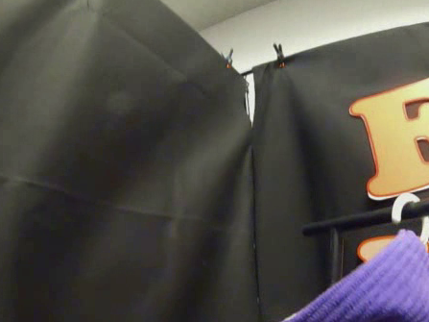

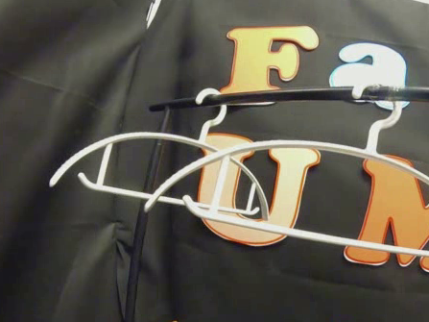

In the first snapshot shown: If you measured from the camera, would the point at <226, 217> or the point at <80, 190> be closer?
the point at <80, 190>
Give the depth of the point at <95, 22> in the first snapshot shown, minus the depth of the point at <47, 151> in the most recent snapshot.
-13.0 centimeters
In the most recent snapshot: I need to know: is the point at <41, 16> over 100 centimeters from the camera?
nope
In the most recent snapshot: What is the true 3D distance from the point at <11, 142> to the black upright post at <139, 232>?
35.6 centimeters
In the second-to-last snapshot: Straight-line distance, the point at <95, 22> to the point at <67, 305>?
56.6 centimeters
